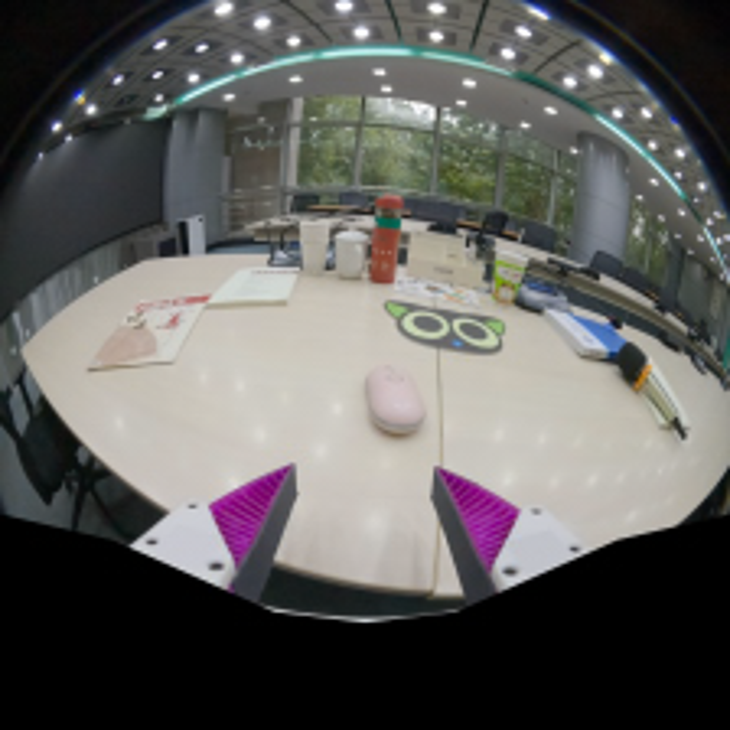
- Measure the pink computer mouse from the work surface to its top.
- I'd say 0.029 m.
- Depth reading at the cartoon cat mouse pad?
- 0.496 m from the camera.
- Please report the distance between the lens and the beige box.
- Approximately 0.747 m.
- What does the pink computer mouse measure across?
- About 0.052 m, judging by the image.
